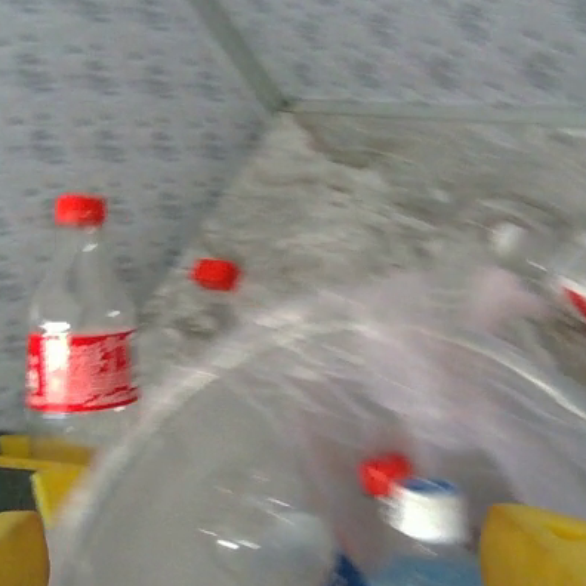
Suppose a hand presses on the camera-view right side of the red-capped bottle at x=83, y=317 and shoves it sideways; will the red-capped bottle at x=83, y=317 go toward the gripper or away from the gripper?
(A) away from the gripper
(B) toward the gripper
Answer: (A) away from the gripper
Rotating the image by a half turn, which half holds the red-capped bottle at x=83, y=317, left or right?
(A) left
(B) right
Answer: (B) right
